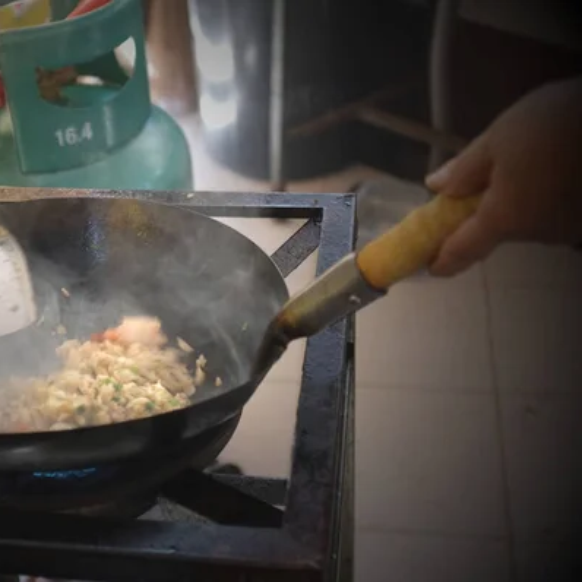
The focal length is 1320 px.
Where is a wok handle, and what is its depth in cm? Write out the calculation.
Pixel: (366, 275)
Opposite edges: (255, 366), (477, 196)
Span in pixels = sqrt((477 - 255)**2 + (366 - 196)**2) = 280 px
True span ~ 17.3 cm
Depth = focal length * true span / span in pixels = 1320 * 17.3 / 280 = 81.6 cm
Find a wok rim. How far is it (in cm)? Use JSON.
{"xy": [92, 429], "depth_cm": 83.0}
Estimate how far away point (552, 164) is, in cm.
74.6
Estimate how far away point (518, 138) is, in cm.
75.4
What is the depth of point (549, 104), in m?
0.746
